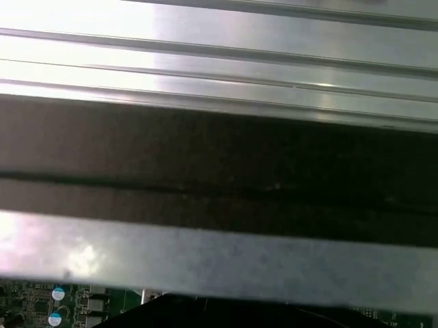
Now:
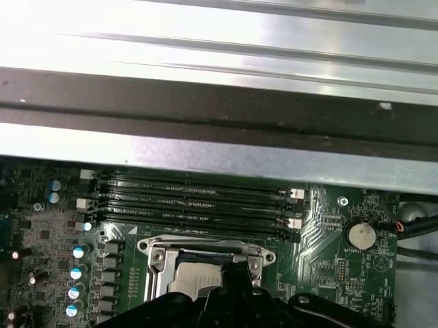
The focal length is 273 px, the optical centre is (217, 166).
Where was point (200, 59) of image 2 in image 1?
[192, 65]
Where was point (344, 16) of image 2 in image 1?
[350, 16]
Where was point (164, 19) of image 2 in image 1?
[151, 21]
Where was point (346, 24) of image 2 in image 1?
[352, 26]
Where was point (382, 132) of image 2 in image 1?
on the gripper
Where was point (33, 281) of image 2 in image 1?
out of view
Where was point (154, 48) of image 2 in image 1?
[140, 53]
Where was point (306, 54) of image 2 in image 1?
[310, 59]
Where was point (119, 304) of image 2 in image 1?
out of view
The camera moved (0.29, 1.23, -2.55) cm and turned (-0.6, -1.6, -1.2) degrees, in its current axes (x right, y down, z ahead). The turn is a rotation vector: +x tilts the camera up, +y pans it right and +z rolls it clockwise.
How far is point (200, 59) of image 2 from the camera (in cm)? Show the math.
In image 1: (192, 65)
Lens distortion: small
Without the rotation = (192, 65) rotated by (0.6, 1.6, 1.2) degrees = (202, 62)
Disparity in y = 62 - 59 = 3 px, too small to triangulate
Depth ≈ 23.2 cm
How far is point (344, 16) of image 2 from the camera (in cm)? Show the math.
In image 1: (350, 16)
Lens distortion: small
Without the rotation = (350, 16) rotated by (0.6, 1.6, 1.2) degrees = (364, 13)
Disparity in x = 364 - 344 = 20 px
Pixels from centre = 364 - 217 = 147 px
Depth = (focal length · move right - pixels from centre · move ahead) / disparity = (273 · 0.29 - 147 · (-2.55)) / 20 = (79.17 - (-374.85)) / 20 = 454.02 / 20 = 22.7 cm
